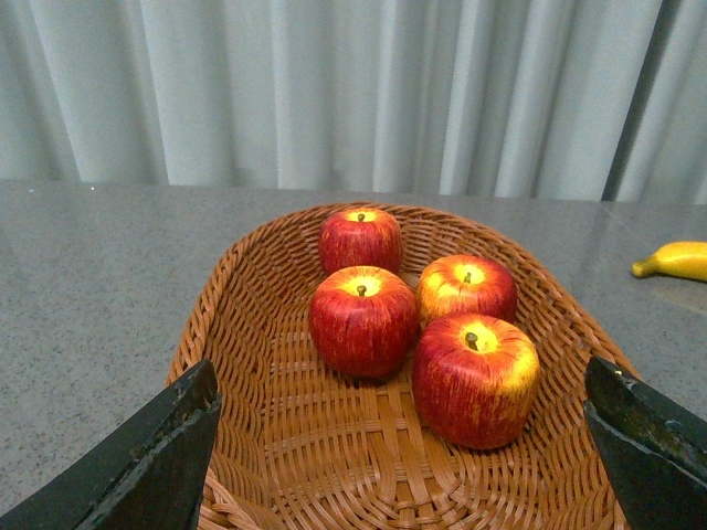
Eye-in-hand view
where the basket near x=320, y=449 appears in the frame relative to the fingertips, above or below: Below
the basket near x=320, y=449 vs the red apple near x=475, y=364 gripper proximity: The red apple
